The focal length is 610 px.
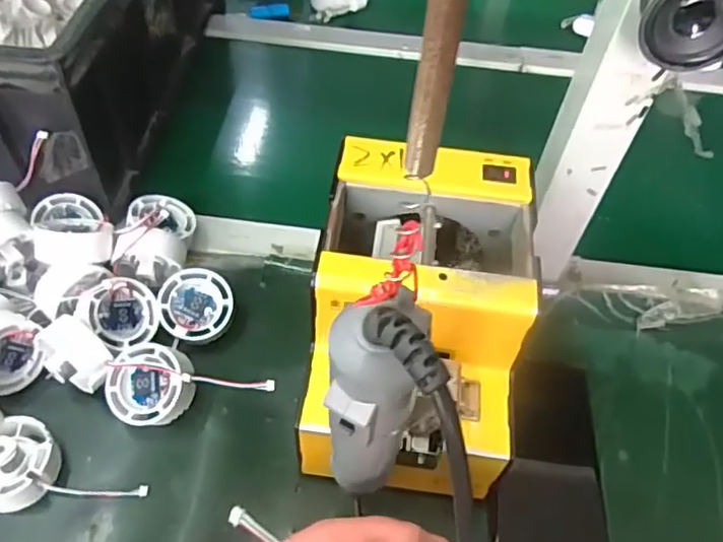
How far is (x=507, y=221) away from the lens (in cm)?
39.6

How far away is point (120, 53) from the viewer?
0.52m

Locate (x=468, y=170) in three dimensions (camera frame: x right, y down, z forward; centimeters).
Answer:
(6.7, -6.4, 38.6)

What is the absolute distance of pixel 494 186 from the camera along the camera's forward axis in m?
0.38

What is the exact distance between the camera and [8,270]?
0.45 meters

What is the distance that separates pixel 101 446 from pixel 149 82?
1.164 ft

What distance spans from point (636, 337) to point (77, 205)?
1.533ft

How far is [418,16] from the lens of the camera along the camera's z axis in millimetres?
1001

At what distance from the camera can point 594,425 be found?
44.4cm

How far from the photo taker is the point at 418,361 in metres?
0.16

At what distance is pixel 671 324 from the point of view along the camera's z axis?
488 mm

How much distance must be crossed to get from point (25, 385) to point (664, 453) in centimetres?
45.6

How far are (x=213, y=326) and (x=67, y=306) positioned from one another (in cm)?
10.5

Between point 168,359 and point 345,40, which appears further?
point 345,40

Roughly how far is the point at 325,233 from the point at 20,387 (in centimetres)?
25.4

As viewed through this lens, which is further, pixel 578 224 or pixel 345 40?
pixel 345 40

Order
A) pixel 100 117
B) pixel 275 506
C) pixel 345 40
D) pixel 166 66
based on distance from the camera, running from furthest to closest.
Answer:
1. pixel 345 40
2. pixel 166 66
3. pixel 100 117
4. pixel 275 506

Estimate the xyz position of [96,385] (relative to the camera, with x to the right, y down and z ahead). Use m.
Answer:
(-0.182, 0.079, 0.421)

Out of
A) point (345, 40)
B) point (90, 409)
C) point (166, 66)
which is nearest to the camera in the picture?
point (90, 409)

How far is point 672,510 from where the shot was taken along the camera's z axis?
1.352 ft

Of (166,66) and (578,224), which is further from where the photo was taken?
(166,66)

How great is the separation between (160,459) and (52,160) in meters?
0.25

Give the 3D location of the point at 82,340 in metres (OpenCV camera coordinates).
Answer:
(-0.190, 0.047, 0.417)
